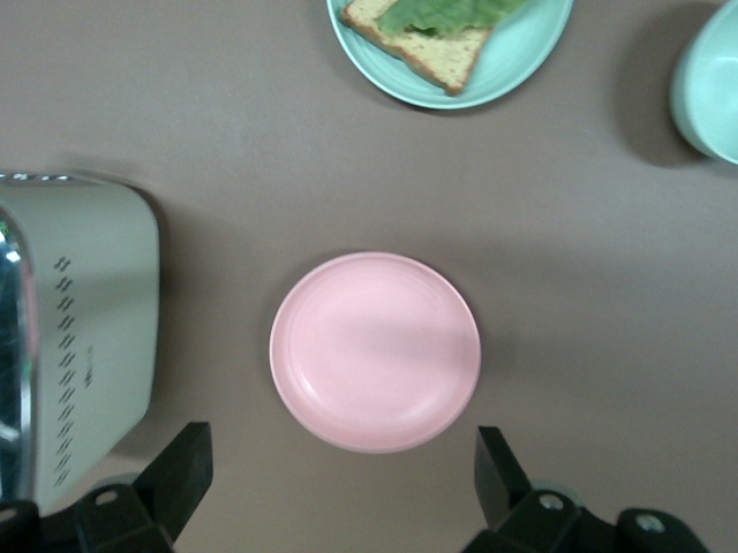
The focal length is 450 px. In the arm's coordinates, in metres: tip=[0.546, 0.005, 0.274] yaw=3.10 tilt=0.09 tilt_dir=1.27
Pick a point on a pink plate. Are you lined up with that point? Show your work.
Pink plate: pixel (375, 350)
Where the gripper would land: (368, 296)
Error right in the image ≈ 0.005 m
Error up in the image ≈ -0.056 m
Image right, in the arm's axes = (cos(yaw), sin(yaw)) = (cos(3.10), sin(3.10)) = (-0.999, 0.042)
Image up, in the arm's axes = (-sin(yaw), cos(yaw)) = (-0.042, -0.999)
Move = error right × image right + error up × image up = 0.005 × (-0.999, 0.042) + (-0.056) × (-0.042, -0.999) = (-0.003, 0.056) m
Goal = tip + move = (0.546, 0.005) + (-0.003, 0.056) = (0.543, 0.061) m
Distance to move = √((-0.003)² + 0.056²) = 0.056 m
Lined up (within 0.02 m)? 0.056 ≥ 0.02, so no
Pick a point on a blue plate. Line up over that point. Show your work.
Blue plate: pixel (516, 48)
Where the gripper would land: (368, 296)
Error right in the image ≈ 0.129 m
Error up in the image ≈ 0.215 m
Image right, in the arm's axes = (cos(yaw), sin(yaw)) = (cos(3.10), sin(3.10)) = (-0.999, 0.042)
Image up, in the arm's axes = (-sin(yaw), cos(yaw)) = (-0.042, -0.999)
Move = error right × image right + error up × image up = 0.129 × (-0.999, 0.042) + 0.215 × (-0.042, -0.999) = (-0.138, -0.209) m
Goal = tip + move = (0.546, 0.005) + (-0.138, -0.209) = (0.408, -0.204) m
Distance to move = √((-0.138)² + (-0.209)²) = 0.250 m
Lined up before moving (within 0.02 m)? 0.250 ≥ 0.02, so no
